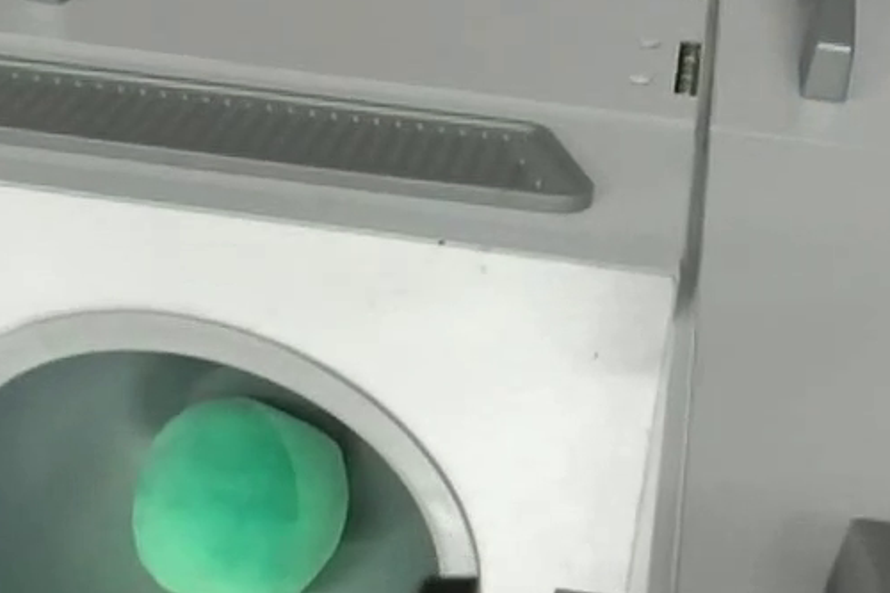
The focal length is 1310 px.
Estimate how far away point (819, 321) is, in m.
0.300
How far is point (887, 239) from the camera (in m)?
0.336
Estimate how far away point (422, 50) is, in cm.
40.1
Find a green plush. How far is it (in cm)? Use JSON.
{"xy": [239, 497], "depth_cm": 37.9}
